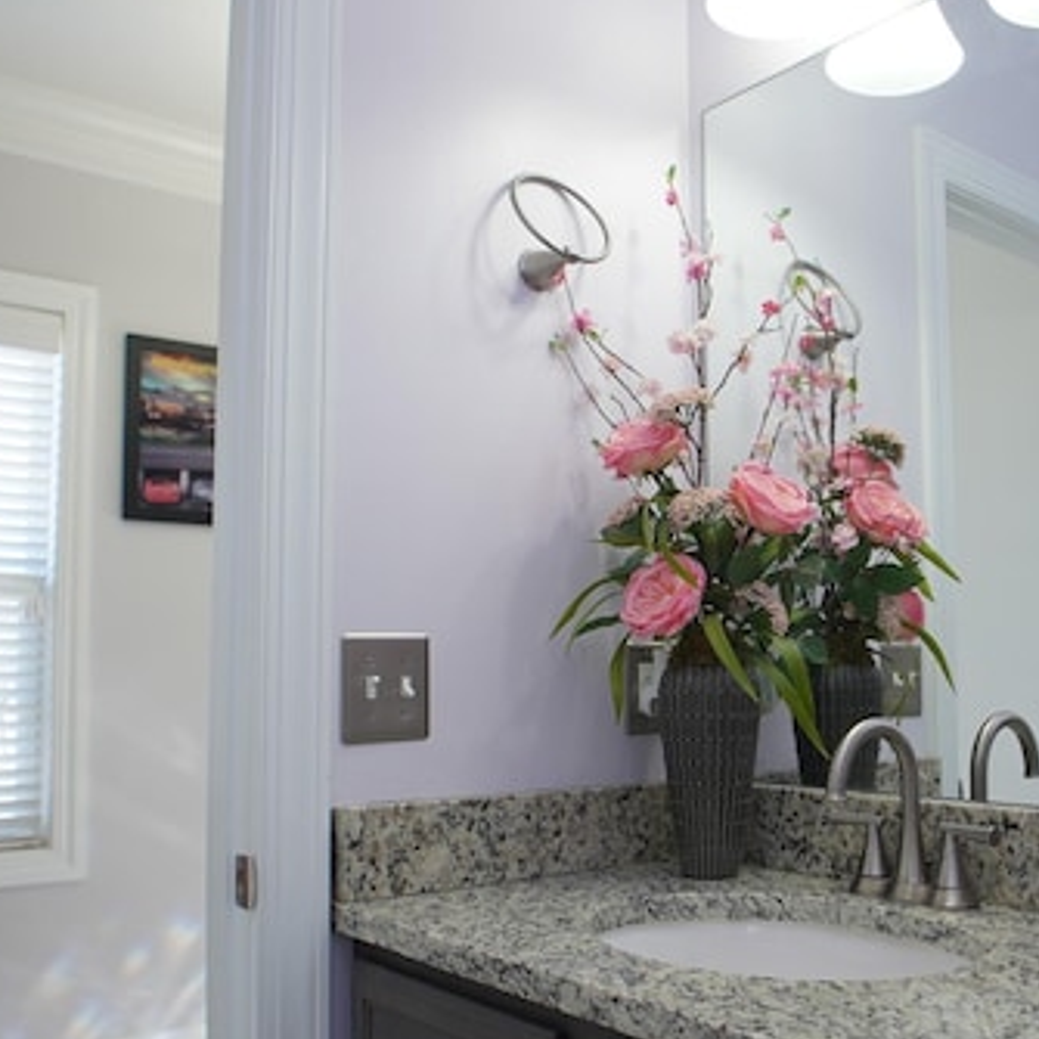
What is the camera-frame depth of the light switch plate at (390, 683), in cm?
138.1
